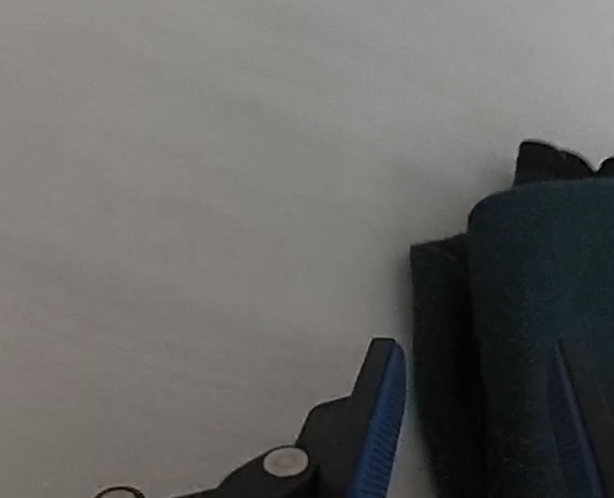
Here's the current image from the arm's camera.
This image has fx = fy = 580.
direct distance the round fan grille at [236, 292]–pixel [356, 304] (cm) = No round fan grille visible.
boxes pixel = Boxes not visible.
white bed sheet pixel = [95, 114]
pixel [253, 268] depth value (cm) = 18
